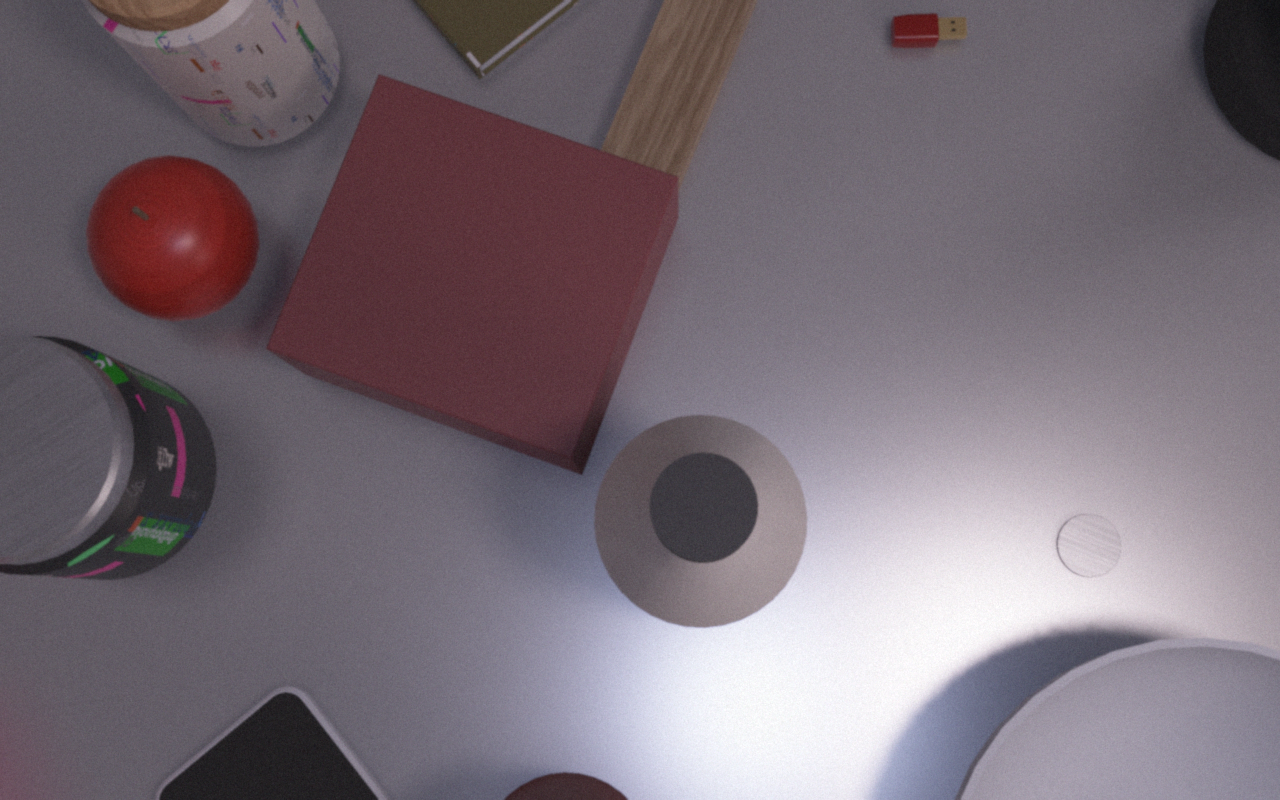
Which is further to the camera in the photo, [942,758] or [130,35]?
[942,758]

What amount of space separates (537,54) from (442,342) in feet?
0.497

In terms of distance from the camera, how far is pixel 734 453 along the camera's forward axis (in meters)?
0.418

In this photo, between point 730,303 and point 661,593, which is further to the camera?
point 730,303

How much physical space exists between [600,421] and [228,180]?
0.176m

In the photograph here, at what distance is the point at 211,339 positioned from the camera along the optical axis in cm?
58.1

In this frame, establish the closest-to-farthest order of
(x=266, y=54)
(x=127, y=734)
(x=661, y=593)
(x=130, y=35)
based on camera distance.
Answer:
(x=661, y=593)
(x=130, y=35)
(x=266, y=54)
(x=127, y=734)

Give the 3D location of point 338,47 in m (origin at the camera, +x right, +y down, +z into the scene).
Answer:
(-0.130, -0.152, 0.599)

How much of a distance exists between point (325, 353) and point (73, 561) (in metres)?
0.115

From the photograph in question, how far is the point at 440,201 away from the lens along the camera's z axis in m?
0.528

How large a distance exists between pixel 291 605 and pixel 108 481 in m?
0.112

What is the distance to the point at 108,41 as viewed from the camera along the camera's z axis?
1.977 feet

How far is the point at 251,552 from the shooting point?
567mm

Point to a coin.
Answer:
[1088,545]

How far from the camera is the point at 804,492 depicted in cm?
56.4

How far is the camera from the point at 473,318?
20.49 inches

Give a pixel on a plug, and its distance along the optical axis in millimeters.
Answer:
(925,30), 582 millimeters

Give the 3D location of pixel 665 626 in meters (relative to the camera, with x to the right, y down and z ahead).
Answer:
(0.010, 0.091, 0.558)

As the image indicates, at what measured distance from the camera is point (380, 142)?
0.532 metres
